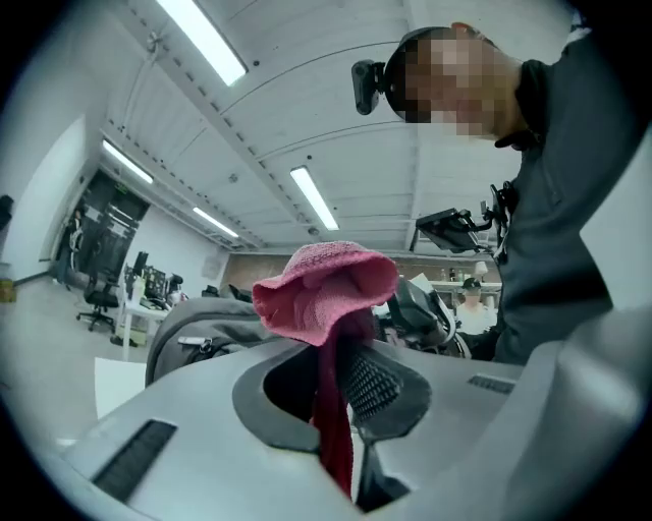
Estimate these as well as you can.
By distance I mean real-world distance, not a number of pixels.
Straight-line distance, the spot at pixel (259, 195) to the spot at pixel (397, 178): 2369mm.
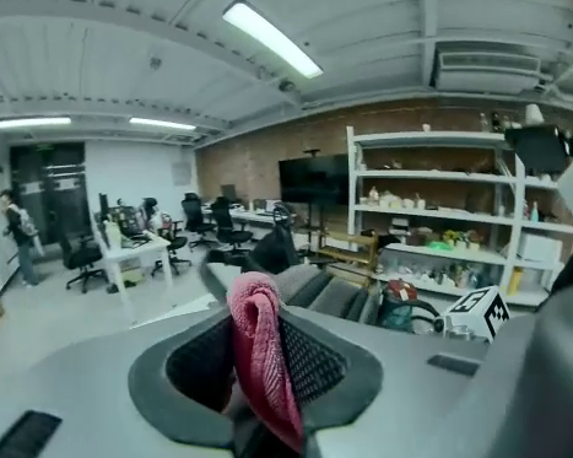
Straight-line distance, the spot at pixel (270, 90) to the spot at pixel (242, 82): 499mm.
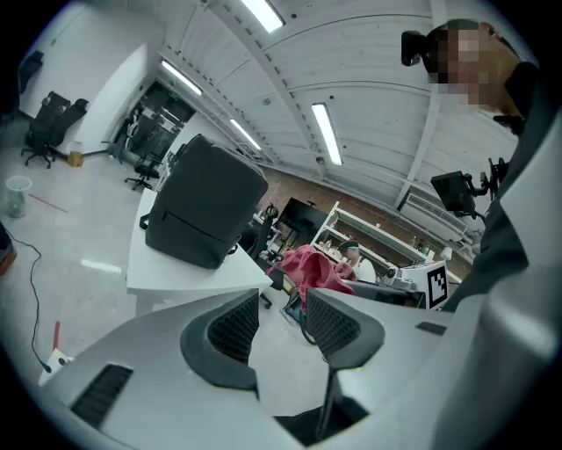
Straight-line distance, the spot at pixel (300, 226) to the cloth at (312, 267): 3210mm.
